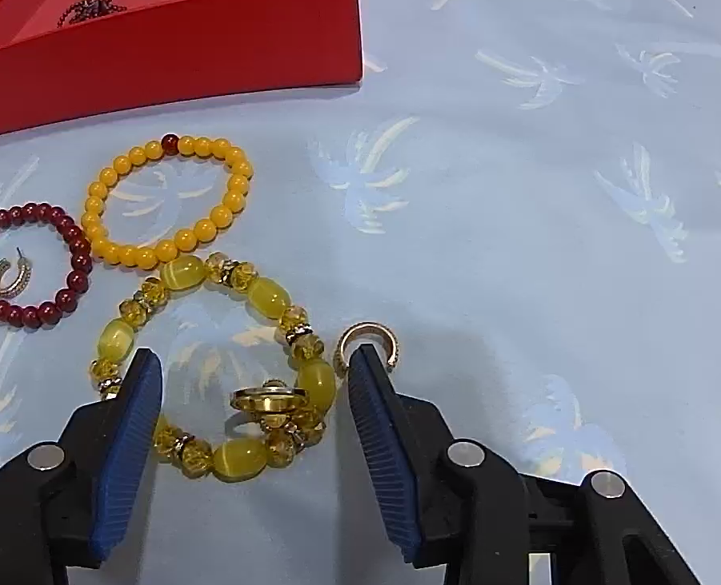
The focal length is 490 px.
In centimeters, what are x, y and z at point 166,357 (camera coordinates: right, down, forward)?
(-5.8, 2.1, 14.1)

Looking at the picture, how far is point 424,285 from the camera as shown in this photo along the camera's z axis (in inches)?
5.91

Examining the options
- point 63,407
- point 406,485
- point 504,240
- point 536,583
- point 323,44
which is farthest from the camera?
point 323,44

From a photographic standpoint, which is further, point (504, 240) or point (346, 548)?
point (504, 240)

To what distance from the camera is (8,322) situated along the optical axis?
0.478 ft

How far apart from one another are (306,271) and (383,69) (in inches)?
4.25

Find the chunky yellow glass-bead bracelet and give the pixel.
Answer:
[202,374]

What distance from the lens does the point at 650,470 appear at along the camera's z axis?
0.389 feet

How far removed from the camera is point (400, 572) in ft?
0.361

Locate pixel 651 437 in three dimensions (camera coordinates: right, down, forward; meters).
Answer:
(0.087, 0.043, 0.123)

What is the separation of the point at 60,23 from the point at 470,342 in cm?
30.3

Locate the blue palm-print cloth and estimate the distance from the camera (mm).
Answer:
(574,182), 167 mm

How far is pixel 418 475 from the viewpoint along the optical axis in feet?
0.265

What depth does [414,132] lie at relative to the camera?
0.593ft

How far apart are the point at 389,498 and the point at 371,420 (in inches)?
0.76

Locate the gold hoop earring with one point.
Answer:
(368, 344)

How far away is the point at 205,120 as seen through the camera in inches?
7.41

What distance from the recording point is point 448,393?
133 millimetres

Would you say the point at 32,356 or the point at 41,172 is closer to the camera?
the point at 32,356

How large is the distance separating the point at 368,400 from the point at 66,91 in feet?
0.611
